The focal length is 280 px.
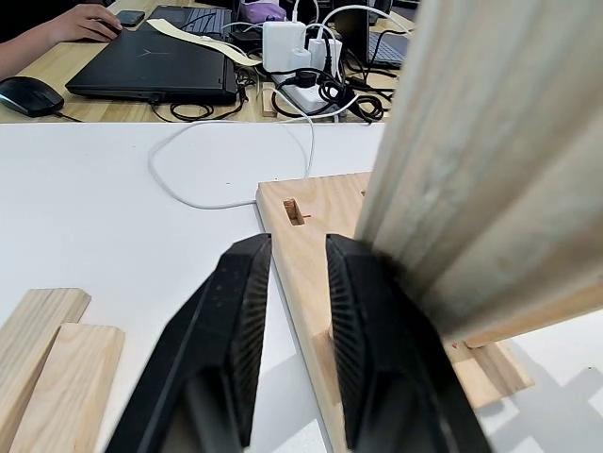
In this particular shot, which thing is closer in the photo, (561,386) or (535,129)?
(535,129)

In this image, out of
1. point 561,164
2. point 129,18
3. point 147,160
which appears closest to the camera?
point 561,164

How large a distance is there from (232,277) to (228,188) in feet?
0.898

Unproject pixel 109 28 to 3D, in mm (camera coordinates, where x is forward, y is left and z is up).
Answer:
(636, 426, 459)

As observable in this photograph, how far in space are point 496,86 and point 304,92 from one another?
48.9 cm

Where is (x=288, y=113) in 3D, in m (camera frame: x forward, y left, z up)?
(0.468, 0.017, 0.196)

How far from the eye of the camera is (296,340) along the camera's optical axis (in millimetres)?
211

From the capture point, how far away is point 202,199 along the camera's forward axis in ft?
1.019

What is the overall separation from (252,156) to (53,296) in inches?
10.04

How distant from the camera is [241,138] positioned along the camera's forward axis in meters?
0.404

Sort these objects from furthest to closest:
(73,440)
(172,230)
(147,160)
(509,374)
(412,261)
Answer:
1. (147,160)
2. (172,230)
3. (509,374)
4. (73,440)
5. (412,261)

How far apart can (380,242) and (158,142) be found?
379mm

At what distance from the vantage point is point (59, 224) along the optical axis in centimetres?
26.7

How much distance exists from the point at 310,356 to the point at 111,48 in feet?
2.204

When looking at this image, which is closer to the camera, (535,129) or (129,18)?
(535,129)

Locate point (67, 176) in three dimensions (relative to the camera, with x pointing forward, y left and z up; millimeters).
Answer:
(312, 253, 61)

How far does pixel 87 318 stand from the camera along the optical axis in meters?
0.212

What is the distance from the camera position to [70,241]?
0.839ft

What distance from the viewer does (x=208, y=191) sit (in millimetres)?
321

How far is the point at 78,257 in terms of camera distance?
0.806 feet

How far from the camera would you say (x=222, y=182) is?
33.3 centimetres

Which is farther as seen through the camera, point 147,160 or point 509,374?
point 147,160

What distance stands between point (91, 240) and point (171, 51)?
0.479 meters
